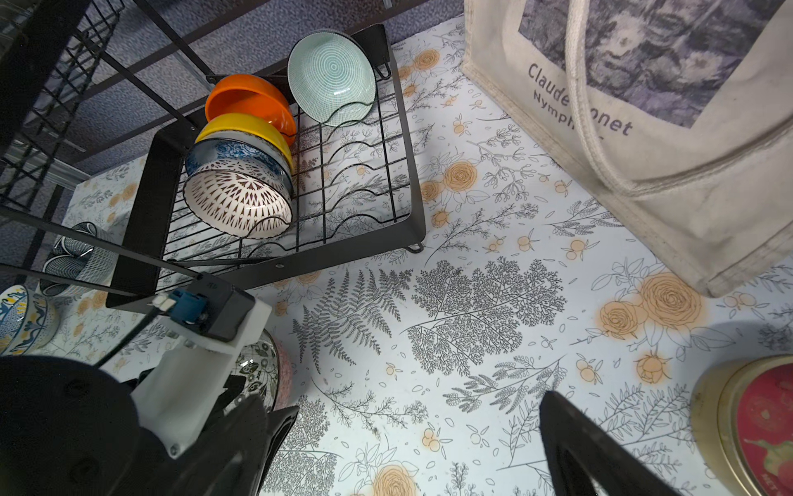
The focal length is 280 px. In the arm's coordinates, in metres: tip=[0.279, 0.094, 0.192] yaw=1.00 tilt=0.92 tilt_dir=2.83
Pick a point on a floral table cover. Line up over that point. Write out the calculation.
Floral table cover: at (430, 343)
Spot straight below the gripper: (465, 391)
Gap right in the picture ~ -0.030 m
Gap up in the picture ~ 0.039 m
Picture right, in the arm's axes = (cos(yaw), sin(yaw)) = (cos(1.00), sin(1.00)) = (0.540, 0.841)
Picture up, in the arm's axes = (-sin(yaw), cos(yaw)) = (-0.841, 0.540)
Move = gap right * picture right + gap up * picture up = -0.030 * (0.540, 0.841) + 0.039 * (-0.841, 0.540) = (-0.049, -0.004) m
New position = tip + move = (0.279, 0.094) + (-0.049, -0.004) = (0.230, 0.090) m
Distance to move = sqrt((-0.049)**2 + (-0.004)**2) = 0.049 m
Lined up before moving (within 0.02 m)? 0.049 >= 0.02, so no
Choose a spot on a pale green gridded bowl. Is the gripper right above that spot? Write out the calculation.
Pale green gridded bowl: at (328, 71)
Spot straight below the gripper: (465, 391)
Gap right in the picture ~ -0.142 m
Gap up in the picture ~ 0.364 m
Picture right, in the arm's axes = (cos(yaw), sin(yaw)) = (cos(1.00), sin(1.00)) = (0.540, 0.841)
Picture up, in the arm's axes = (-sin(yaw), cos(yaw)) = (-0.841, 0.540)
Move = gap right * picture right + gap up * picture up = -0.142 * (0.540, 0.841) + 0.364 * (-0.841, 0.540) = (-0.383, 0.077) m
New position = tip + move = (0.279, 0.094) + (-0.383, 0.077) = (-0.104, 0.171) m
Distance to move = sqrt((-0.383)**2 + 0.077**2) = 0.391 m
Lined up (within 0.02 m)? 0.391 >= 0.02, so no
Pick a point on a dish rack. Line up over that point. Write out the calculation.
Dish rack: at (356, 197)
Spot straight below the gripper: (465, 391)
Gap right in the picture ~ -0.121 m
Gap up in the picture ~ 0.213 m
Picture right, in the arm's axes = (cos(yaw), sin(yaw)) = (cos(1.00), sin(1.00)) = (0.540, 0.841)
Picture up, in the arm's axes = (-sin(yaw), cos(yaw)) = (-0.841, 0.540)
Move = gap right * picture right + gap up * picture up = -0.121 * (0.540, 0.841) + 0.213 * (-0.841, 0.540) = (-0.244, 0.013) m
New position = tip + move = (0.279, 0.094) + (-0.244, 0.013) = (0.035, 0.107) m
Distance to move = sqrt((-0.244)**2 + 0.013**2) = 0.244 m
Lined up before moving (within 0.02 m)? 0.244 >= 0.02, so no
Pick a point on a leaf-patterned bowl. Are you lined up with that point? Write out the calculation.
Leaf-patterned bowl: at (235, 193)
Spot straight below the gripper: (465, 391)
Gap right in the picture ~ -0.271 m
Gap up in the picture ~ 0.215 m
Picture right, in the arm's axes = (cos(yaw), sin(yaw)) = (cos(1.00), sin(1.00)) = (0.540, 0.841)
Picture up, in the arm's axes = (-sin(yaw), cos(yaw)) = (-0.841, 0.540)
Move = gap right * picture right + gap up * picture up = -0.271 * (0.540, 0.841) + 0.215 * (-0.841, 0.540) = (-0.327, -0.112) m
New position = tip + move = (0.279, 0.094) + (-0.327, -0.112) = (-0.048, -0.018) m
Distance to move = sqrt((-0.327)**2 + (-0.112)**2) = 0.346 m
Lined up (within 0.02 m)? 0.346 >= 0.02, so no
